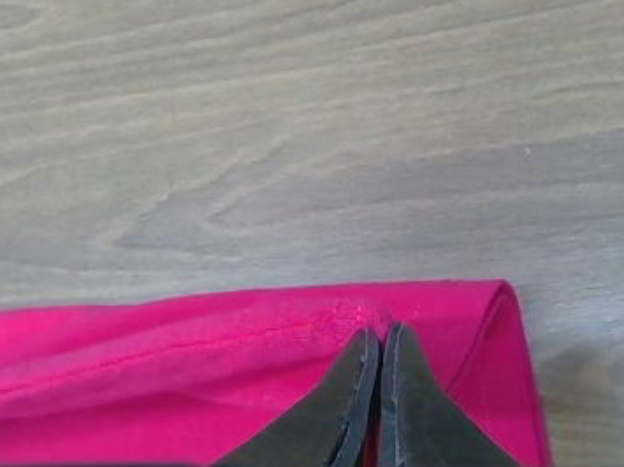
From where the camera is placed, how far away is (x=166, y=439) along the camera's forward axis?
0.796 feet

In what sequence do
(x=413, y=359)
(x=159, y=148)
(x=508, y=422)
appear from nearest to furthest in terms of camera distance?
(x=413, y=359)
(x=508, y=422)
(x=159, y=148)

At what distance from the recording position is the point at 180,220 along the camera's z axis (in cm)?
27.1

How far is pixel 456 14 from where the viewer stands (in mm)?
249

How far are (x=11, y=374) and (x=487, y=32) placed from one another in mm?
213

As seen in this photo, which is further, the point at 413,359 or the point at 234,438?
the point at 234,438

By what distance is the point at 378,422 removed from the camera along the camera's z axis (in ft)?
0.315

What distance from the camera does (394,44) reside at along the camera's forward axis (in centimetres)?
25.5

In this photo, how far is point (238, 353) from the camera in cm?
23.1

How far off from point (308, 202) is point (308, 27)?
0.229ft

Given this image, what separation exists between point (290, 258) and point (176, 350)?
0.162 feet

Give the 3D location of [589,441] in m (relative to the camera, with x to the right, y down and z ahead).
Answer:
(0.084, 0.064, 0.201)

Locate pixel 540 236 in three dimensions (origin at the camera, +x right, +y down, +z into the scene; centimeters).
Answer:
(7.5, 0.1, 22.0)

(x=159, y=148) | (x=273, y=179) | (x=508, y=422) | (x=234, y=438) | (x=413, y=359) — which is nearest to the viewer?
(x=413, y=359)

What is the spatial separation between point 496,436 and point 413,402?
0.121 m

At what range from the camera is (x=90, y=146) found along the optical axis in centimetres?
29.4

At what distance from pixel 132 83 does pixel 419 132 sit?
123mm

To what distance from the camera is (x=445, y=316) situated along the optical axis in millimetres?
209

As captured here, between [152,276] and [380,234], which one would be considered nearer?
[380,234]

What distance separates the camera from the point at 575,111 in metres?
0.225

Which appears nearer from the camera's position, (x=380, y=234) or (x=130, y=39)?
(x=380, y=234)

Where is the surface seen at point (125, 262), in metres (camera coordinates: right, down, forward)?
(-0.070, 0.011, 0.276)
